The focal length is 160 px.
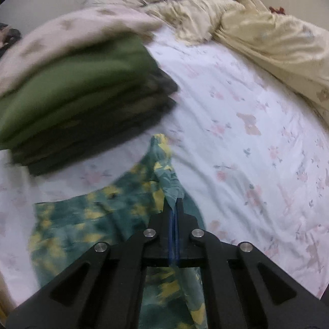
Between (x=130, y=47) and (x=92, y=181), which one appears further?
(x=92, y=181)

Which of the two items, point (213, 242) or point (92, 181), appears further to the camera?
point (92, 181)

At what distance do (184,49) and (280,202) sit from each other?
1.759ft

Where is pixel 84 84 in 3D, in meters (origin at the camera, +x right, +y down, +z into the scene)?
(-0.098, -0.096, 0.153)

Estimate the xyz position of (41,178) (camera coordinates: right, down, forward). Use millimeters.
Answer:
(-237, 28, 232)

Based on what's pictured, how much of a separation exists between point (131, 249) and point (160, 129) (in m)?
0.254

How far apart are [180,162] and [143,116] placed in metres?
0.103

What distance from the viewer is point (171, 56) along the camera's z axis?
1.284 ft

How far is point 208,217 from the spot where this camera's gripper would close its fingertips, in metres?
0.139

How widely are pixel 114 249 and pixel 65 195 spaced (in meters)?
0.226

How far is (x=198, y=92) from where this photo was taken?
0.330 metres

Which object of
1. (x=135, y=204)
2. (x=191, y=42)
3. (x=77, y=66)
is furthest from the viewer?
(x=191, y=42)

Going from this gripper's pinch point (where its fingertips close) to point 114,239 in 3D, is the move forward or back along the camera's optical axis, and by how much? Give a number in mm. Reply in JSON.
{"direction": "forward", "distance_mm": 61}

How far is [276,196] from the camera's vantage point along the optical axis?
0.249 m

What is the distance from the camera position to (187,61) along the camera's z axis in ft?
1.243

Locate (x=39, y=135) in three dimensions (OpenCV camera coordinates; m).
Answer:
(-0.176, -0.040, 0.163)

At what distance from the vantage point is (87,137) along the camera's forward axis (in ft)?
0.738

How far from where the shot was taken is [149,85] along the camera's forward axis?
216 mm

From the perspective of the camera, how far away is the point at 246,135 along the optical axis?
29.7 centimetres

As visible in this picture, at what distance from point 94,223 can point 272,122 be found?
441mm

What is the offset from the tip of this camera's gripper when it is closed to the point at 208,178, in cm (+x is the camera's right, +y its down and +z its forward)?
(7.1, -0.9, 13.3)

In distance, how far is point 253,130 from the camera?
304mm

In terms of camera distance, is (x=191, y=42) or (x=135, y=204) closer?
(x=135, y=204)

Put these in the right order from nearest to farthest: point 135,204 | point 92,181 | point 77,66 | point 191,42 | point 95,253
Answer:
1. point 95,253
2. point 77,66
3. point 135,204
4. point 92,181
5. point 191,42

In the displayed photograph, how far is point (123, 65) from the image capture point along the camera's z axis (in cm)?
16.6

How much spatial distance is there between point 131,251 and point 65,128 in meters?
0.196

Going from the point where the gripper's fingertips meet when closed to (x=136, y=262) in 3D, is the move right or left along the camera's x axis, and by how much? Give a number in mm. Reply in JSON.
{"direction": "left", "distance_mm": 18}
